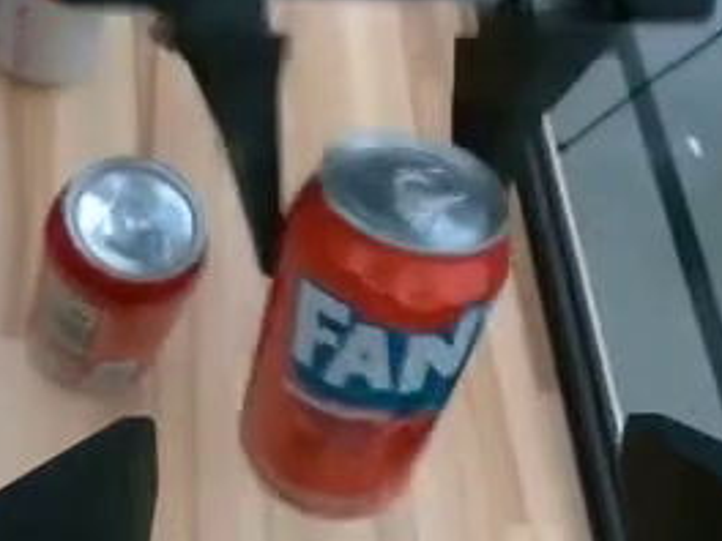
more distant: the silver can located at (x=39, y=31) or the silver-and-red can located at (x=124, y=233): silver can
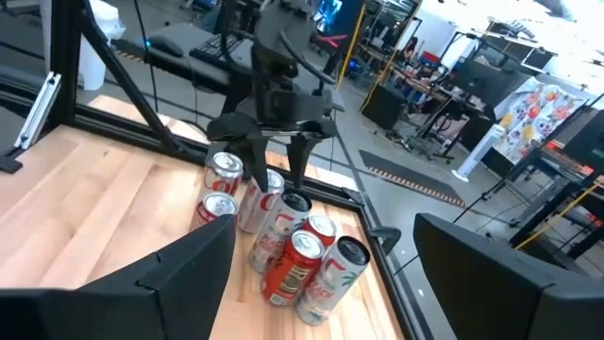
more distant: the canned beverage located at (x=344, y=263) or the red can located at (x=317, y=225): red can
